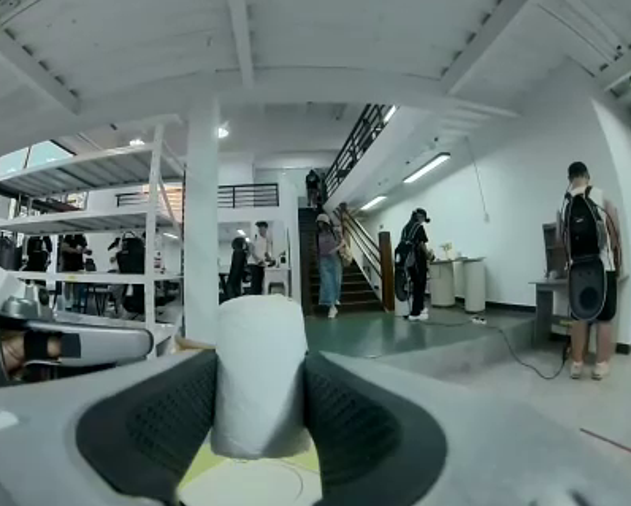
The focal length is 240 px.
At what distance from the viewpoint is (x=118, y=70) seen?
1355 mm

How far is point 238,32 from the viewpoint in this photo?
1.252 metres

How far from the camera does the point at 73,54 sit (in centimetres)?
97.6

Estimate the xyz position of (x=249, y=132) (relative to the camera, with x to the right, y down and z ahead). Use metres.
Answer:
(-1.794, -3.472, 6.205)

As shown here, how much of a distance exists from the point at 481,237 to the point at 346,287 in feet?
7.479

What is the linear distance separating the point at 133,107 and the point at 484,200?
176.54 inches

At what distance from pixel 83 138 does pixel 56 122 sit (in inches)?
173.25

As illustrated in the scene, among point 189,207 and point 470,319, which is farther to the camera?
point 470,319

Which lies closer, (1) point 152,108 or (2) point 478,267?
(1) point 152,108

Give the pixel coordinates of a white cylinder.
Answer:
[263,367]

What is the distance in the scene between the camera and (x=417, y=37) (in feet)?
5.192

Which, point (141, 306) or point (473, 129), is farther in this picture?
point (473, 129)

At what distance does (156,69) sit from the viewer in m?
1.509

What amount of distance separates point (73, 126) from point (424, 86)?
3.708 m

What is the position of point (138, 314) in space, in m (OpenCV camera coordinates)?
(-1.943, 0.737, 2.204)

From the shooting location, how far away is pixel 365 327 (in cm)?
288.3

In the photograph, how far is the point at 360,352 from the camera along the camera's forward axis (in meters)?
2.063

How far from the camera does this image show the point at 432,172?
422.8 centimetres
